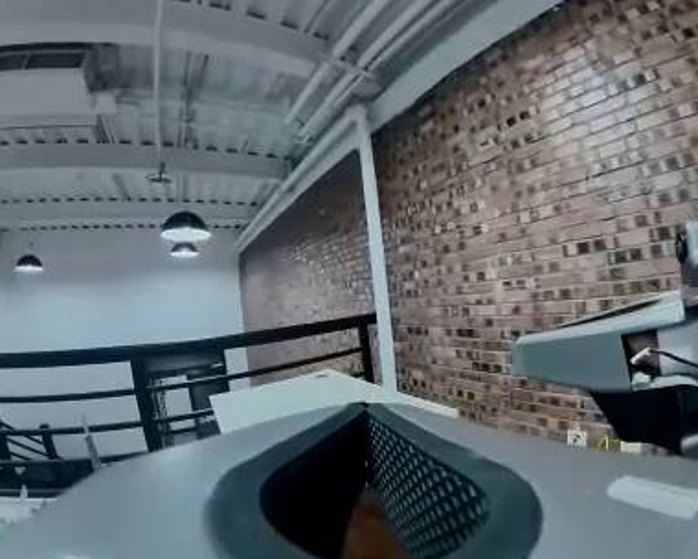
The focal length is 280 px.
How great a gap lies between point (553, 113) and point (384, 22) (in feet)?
4.569

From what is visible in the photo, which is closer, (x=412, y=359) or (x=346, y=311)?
(x=412, y=359)

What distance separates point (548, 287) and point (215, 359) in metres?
7.273

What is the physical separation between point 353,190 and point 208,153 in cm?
199.9

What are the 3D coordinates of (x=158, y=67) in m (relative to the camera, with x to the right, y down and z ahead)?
(-1.193, -1.297, 1.276)

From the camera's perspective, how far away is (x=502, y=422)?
1260mm

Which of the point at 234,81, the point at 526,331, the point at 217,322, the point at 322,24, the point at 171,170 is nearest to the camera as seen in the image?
the point at 526,331

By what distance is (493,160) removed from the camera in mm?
1247

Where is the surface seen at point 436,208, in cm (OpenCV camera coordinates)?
(52.4, -42.8, 159.2)

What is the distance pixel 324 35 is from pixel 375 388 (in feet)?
7.674

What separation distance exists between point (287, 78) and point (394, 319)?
221.0cm

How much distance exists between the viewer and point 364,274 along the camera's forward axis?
89.53 inches

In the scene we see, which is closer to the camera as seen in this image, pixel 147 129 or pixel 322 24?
pixel 322 24

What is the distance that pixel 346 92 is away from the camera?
5.954 ft

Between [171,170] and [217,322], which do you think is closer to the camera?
[171,170]

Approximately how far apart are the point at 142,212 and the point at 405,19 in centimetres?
493.8

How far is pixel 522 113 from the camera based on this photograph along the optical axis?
1.074 meters

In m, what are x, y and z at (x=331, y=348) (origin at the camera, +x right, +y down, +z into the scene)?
(-0.182, 0.709, 2.806)

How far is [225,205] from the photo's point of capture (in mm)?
5014

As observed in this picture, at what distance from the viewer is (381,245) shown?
1.842m

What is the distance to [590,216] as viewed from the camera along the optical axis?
2.910 feet

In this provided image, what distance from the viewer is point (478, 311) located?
1.387m

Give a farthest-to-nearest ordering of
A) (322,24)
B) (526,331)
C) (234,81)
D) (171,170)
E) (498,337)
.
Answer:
(171,170) → (234,81) → (322,24) → (498,337) → (526,331)
